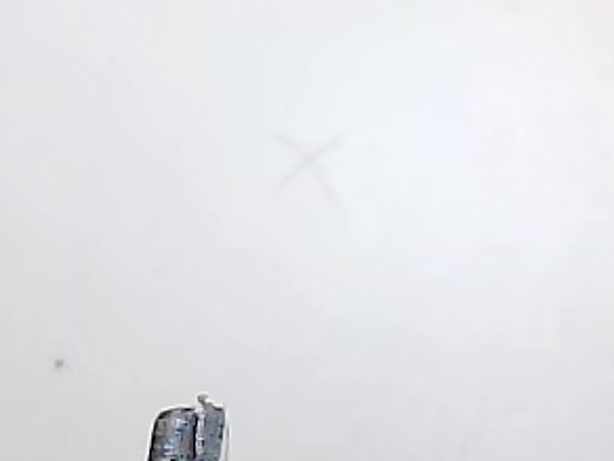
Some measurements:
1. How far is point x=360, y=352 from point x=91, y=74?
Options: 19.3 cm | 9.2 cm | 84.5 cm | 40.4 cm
9.2 cm
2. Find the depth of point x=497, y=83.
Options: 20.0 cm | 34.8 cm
34.8 cm
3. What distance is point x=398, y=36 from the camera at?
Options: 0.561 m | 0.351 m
0.351 m
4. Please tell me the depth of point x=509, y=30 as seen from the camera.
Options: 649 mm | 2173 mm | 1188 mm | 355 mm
355 mm
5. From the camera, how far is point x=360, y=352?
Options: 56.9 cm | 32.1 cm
32.1 cm
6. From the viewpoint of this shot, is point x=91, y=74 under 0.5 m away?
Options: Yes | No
Yes
